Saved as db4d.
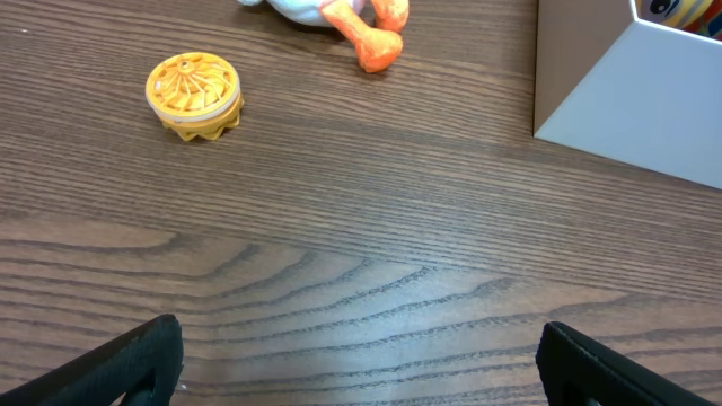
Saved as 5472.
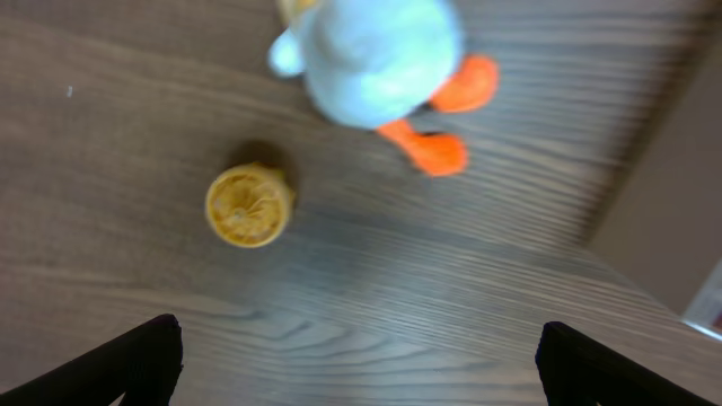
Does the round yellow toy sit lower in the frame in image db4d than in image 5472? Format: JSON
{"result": "no"}

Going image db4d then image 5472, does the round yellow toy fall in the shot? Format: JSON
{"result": "yes"}

